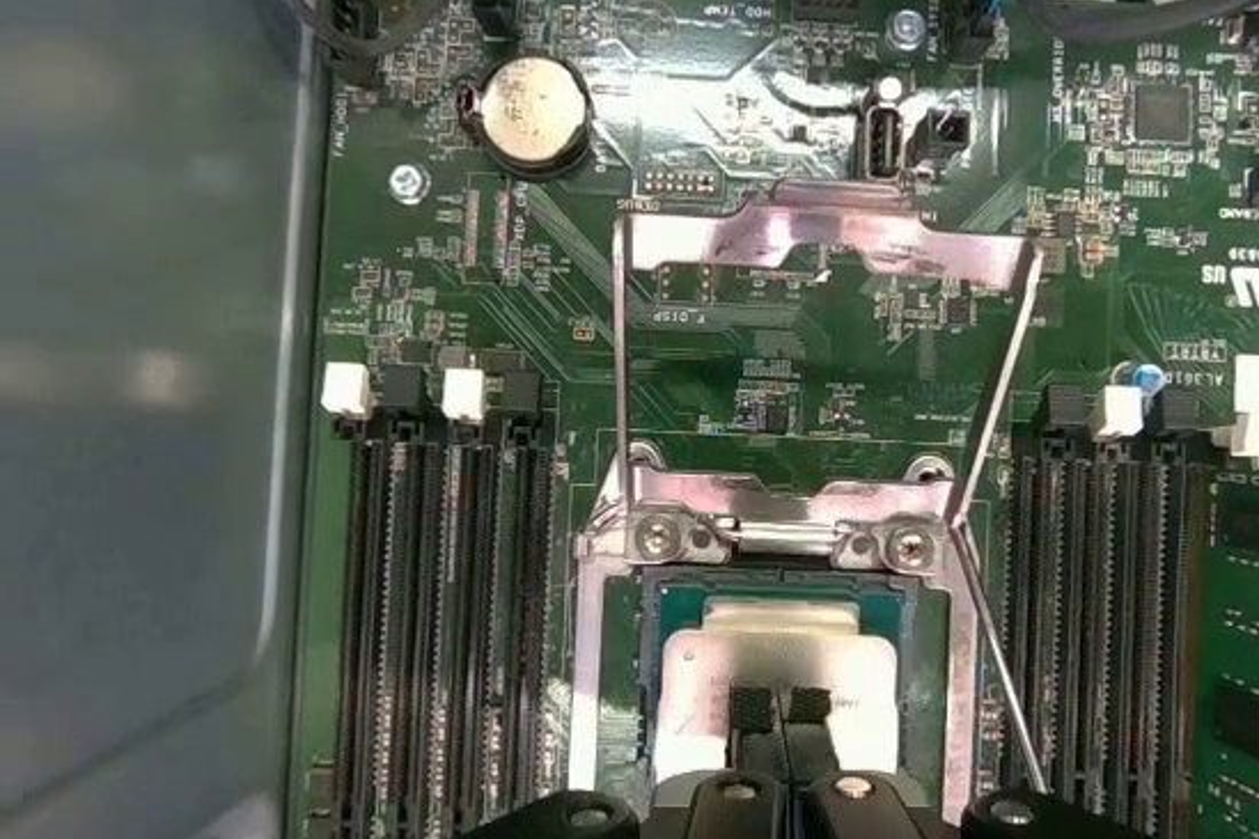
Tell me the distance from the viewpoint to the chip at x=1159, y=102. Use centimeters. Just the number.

18

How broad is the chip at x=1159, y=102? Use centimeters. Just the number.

1

